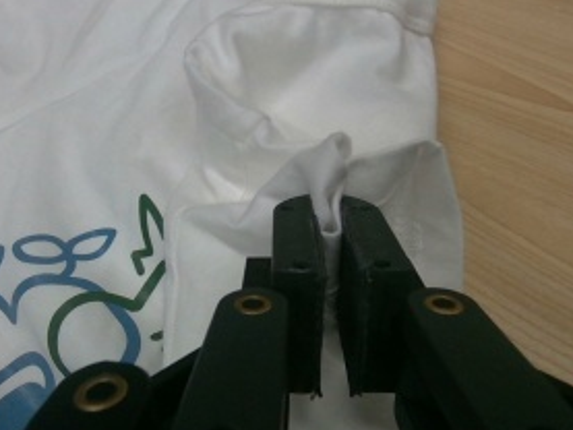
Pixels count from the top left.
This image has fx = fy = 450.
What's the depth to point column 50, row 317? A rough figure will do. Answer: The depth is 12 cm.
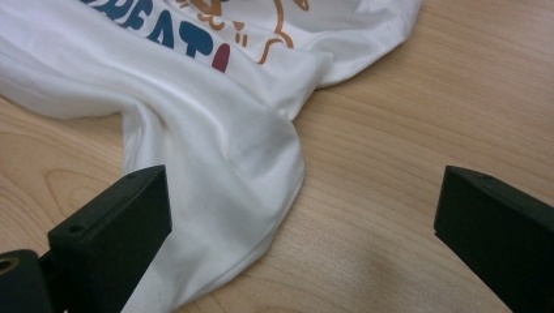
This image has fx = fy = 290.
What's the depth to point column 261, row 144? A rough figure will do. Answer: The depth is 13 cm.
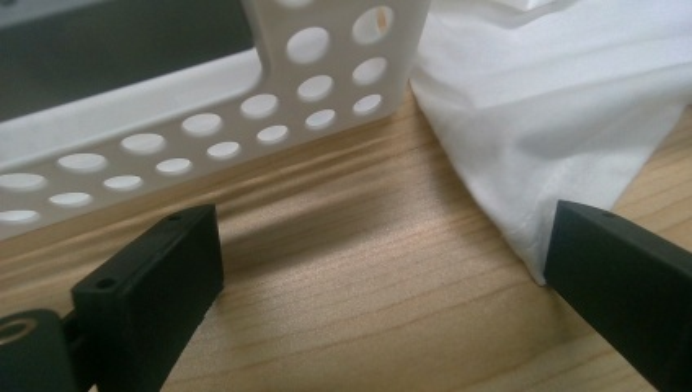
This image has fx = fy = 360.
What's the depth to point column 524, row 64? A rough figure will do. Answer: The depth is 10 cm.
